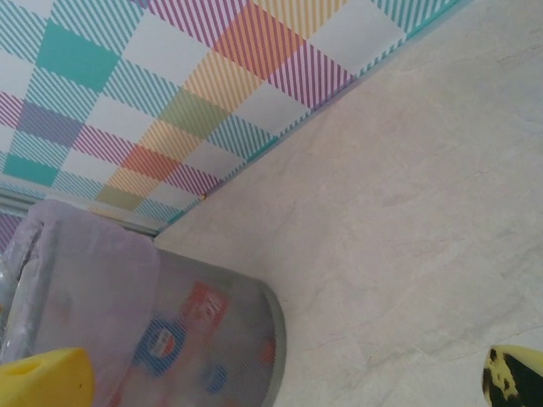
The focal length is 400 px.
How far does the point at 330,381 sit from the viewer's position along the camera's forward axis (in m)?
0.401

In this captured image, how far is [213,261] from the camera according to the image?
0.696m

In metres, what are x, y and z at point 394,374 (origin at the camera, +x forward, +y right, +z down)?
(0.345, 0.111, 0.154)

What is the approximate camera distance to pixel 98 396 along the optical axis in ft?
1.026

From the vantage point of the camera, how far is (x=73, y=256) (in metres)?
0.318

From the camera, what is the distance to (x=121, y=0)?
463 mm

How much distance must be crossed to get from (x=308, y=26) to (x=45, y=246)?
14.85 inches

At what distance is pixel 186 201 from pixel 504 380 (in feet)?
2.735

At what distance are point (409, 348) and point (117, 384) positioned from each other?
0.829 feet

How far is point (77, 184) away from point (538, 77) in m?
0.803

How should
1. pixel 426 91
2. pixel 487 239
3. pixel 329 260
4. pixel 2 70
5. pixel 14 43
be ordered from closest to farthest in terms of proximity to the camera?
1. pixel 487 239
2. pixel 426 91
3. pixel 329 260
4. pixel 14 43
5. pixel 2 70

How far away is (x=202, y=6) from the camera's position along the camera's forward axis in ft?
1.532

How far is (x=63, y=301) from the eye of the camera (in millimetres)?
303

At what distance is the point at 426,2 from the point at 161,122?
41.8 centimetres

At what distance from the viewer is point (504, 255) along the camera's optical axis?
0.303m

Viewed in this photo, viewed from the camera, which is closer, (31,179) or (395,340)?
(395,340)

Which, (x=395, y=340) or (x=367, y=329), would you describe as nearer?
(x=395, y=340)

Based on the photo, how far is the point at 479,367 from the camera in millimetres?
291

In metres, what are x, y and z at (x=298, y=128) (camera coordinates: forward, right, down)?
(0.606, 0.042, -0.114)

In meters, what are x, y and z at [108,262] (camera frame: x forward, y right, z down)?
(0.337, -0.139, 0.050)

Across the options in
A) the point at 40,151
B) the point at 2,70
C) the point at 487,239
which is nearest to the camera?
the point at 487,239

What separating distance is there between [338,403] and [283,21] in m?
0.434
